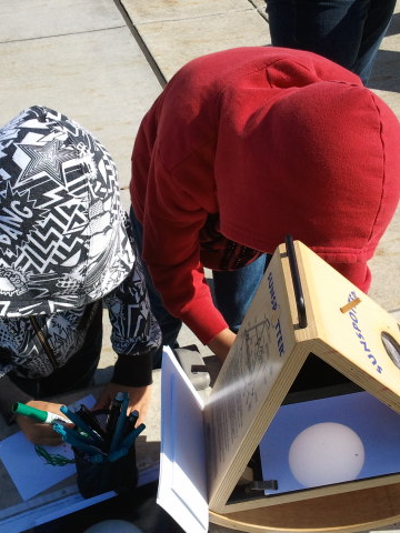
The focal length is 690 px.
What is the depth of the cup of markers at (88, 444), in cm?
122.0
